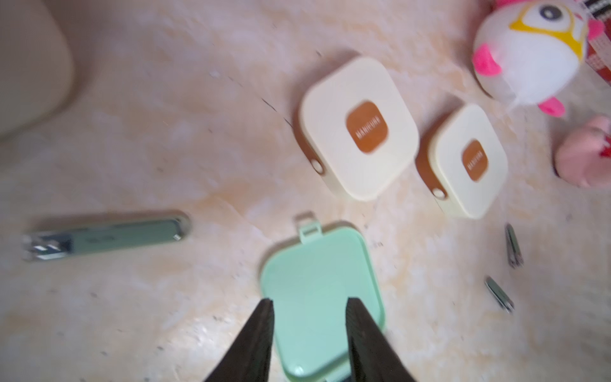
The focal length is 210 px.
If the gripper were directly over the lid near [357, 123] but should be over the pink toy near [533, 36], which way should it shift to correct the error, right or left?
right
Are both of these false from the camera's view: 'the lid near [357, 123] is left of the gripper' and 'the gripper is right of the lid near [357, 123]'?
yes
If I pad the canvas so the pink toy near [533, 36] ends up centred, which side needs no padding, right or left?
left
